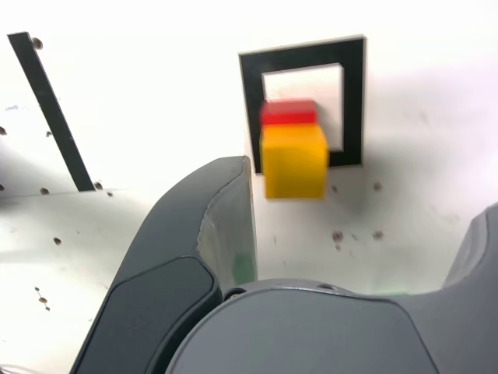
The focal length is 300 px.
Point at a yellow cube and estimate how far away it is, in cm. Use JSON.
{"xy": [294, 151], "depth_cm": 18.8}
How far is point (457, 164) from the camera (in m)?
0.261
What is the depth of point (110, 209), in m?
0.324
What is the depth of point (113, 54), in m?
0.250
